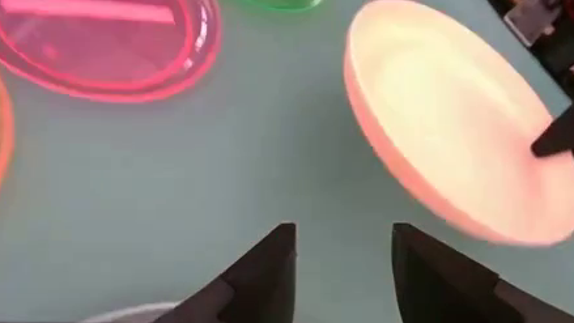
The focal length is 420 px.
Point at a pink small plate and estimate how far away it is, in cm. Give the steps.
Position in the image: (454, 117)
Endpoints: (353, 21), (567, 236)
Apparent span = √((567 - 353)² + (236 - 21)²) = 303 px
Physical span ≈ 18.6 cm
Distance from the camera = focal length · physical span / apparent span = 420 · 18.6 / 303 = 25.8 cm
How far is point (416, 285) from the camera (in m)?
0.09
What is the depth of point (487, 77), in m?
0.32
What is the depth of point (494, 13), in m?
0.54
